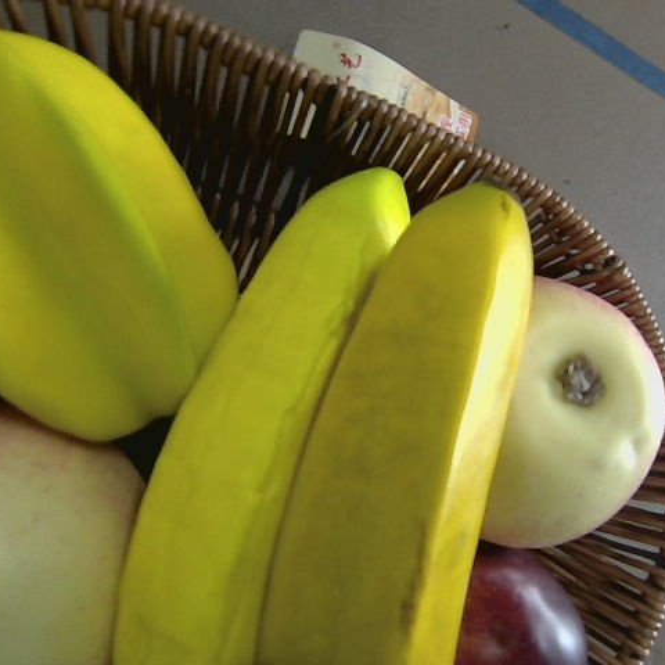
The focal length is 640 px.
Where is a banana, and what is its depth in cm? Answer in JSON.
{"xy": [381, 525], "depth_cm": 11.0}
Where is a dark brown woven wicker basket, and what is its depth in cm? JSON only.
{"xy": [261, 130], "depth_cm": 18.5}
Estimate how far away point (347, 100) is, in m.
0.180
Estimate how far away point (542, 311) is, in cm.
17.1
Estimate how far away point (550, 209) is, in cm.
20.4
